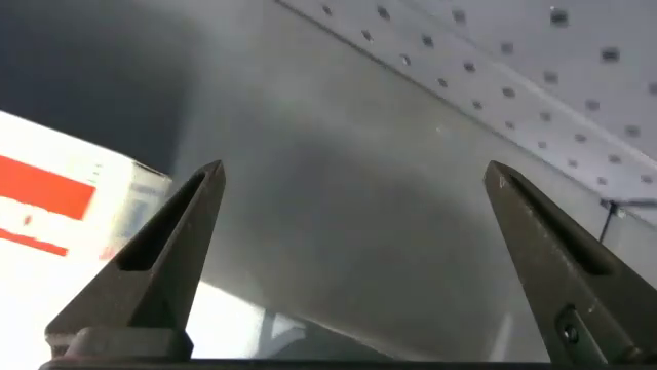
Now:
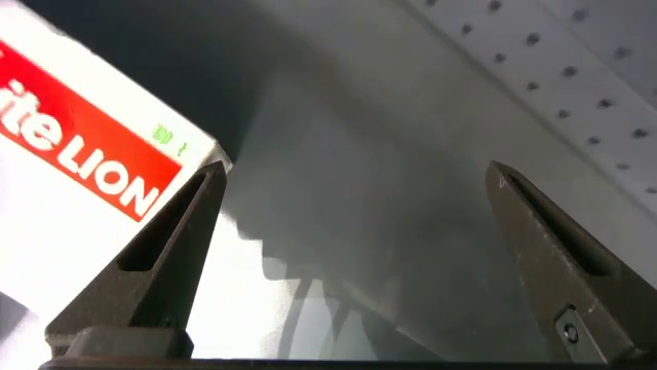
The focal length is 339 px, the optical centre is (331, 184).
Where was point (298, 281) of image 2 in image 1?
hidden
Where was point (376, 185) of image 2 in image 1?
[231, 164]
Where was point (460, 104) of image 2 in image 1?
[311, 65]
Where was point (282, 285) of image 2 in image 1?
hidden
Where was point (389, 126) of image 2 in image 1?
[238, 101]
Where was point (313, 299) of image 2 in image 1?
hidden
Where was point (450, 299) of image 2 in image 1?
[329, 268]
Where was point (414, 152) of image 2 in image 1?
[269, 124]
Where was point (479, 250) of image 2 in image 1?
[355, 213]
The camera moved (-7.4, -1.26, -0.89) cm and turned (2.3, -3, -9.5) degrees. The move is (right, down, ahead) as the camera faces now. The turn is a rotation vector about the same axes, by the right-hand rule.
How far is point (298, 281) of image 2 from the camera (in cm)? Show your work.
Same point in image 1: hidden, so can't triangulate
Depth by eye ≈ 19.1 cm
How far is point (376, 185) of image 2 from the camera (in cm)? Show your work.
Same point in image 1: (231, 164)
Lens distortion: small
Without the rotation = (231, 164) rotated by (-2.3, 3, 9.5) degrees = (254, 163)
Shift in x = 254 - 376 = -122 px
Pixels from centre = 254 - 331 = -77 px
Depth = (focal length × move right - pixels from centre × move ahead) / shift = (339 × (-7.4) - (-77) × (-0.89)) / (-122) = (-2508.6 - 68.53) / (-122) = -2577.13 / (-122) = 21.1 cm
